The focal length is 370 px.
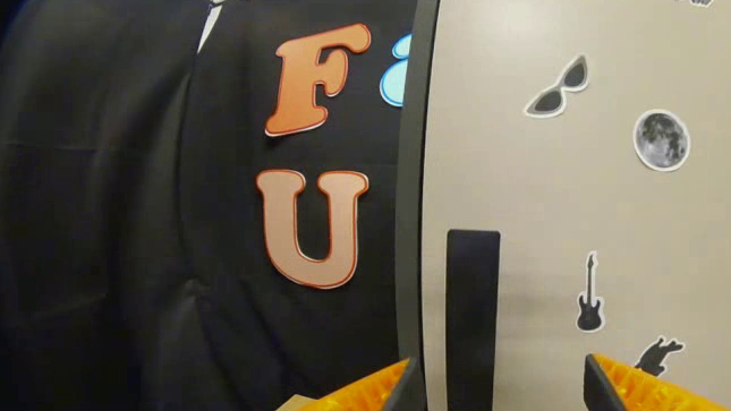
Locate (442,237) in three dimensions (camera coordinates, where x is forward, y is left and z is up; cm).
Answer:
(21.6, -4.5, -2.2)

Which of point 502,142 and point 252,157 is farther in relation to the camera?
point 252,157

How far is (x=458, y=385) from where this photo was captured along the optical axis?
0.711 ft

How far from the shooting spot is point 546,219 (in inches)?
7.71

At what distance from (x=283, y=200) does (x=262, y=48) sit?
49.8cm

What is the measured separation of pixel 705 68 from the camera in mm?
153

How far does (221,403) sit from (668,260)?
1.134 meters

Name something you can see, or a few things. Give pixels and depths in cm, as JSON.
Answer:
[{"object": "shoe cabinet door", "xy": [625, 216], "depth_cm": 17.9}, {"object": "dark handle", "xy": [474, 320], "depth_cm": 21.2}]

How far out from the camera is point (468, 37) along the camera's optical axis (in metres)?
0.208

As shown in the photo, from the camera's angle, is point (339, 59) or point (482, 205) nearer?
point (482, 205)

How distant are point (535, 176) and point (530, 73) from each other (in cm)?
7.4

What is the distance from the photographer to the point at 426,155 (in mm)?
218

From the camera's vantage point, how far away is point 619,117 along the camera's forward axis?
17.8 centimetres

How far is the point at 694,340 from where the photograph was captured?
0.161 m

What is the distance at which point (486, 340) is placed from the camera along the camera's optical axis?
21.0 cm

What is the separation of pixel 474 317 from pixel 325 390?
820 mm

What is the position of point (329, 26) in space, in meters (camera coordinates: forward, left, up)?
(0.867, 0.134, 0.518)
